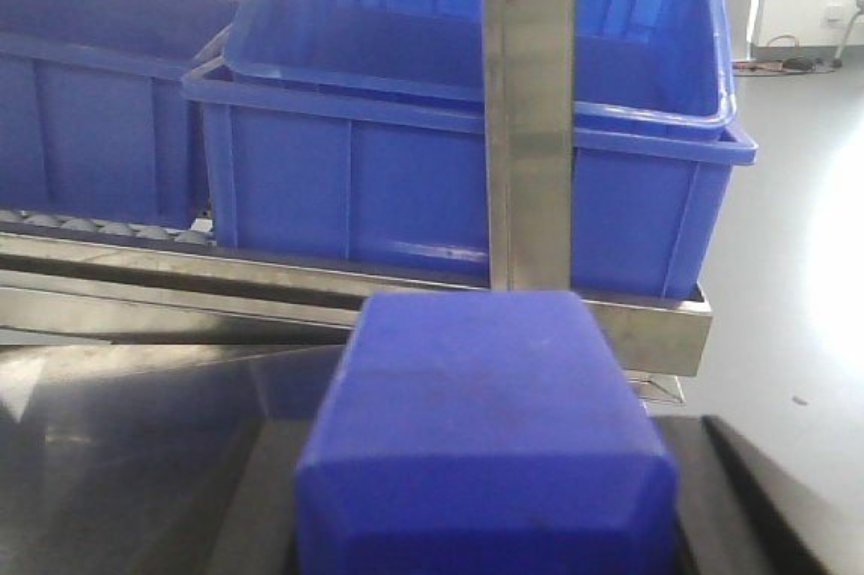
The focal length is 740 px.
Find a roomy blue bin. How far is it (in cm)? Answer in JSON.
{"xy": [486, 470], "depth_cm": 8.6}
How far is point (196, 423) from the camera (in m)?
0.532
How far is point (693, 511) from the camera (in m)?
0.110
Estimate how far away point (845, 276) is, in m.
2.246
